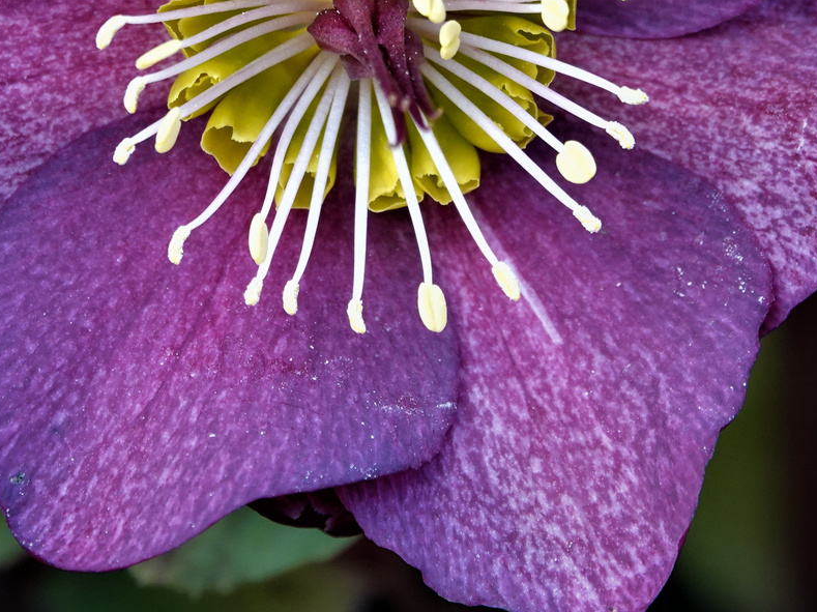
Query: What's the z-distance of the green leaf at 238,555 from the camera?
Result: Approx. 14.0 cm
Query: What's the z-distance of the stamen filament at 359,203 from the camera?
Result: Approx. 12.4 cm
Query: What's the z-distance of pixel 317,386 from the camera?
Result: Approx. 12.2 cm
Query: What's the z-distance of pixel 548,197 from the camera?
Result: Approx. 12.8 cm
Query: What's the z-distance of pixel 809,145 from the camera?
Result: Approx. 12.2 cm
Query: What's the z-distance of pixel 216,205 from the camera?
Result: Approx. 12.4 cm
